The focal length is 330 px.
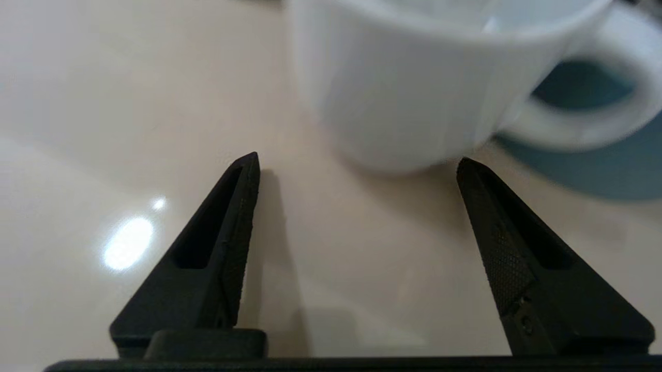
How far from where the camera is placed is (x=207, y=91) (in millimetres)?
126

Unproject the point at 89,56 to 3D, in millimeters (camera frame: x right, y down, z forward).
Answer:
(-93, -50, 129)

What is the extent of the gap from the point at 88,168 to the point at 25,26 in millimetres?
72

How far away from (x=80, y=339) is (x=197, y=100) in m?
0.08

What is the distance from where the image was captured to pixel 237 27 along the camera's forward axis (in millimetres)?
137

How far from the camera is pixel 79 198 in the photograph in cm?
10.8

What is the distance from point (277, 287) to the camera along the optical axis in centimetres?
10.8

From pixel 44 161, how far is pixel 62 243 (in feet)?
0.10

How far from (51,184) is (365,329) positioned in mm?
111

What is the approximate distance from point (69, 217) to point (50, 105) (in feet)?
0.15

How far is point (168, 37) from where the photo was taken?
0.13 m

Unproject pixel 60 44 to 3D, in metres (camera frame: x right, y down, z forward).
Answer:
(-0.106, -0.055, 0.131)

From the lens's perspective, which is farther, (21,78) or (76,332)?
(21,78)

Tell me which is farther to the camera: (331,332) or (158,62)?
(158,62)

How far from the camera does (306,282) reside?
0.11 metres

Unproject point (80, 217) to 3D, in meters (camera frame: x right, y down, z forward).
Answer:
(-0.080, 0.010, 0.106)

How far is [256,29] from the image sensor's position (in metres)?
0.14

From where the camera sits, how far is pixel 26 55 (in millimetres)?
128

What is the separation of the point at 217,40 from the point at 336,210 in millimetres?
83

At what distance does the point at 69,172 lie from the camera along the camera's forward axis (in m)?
0.11

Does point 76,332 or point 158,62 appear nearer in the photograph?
point 76,332
